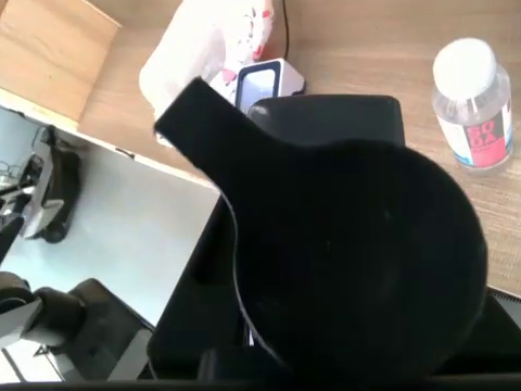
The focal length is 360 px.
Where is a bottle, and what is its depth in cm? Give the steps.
Location: (471, 96)
Edge pixels: (433, 107), (510, 104)
Size in the image = sqrt((510 - 433)**2 + (107 - 104)**2) = 77 px
True size ~ 5.5 cm
Depth = focal length * true size / size in the image = 360 * 5.5 / 77 = 25.7 cm
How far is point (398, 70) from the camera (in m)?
0.496
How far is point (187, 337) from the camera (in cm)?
7.3
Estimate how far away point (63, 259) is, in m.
2.249
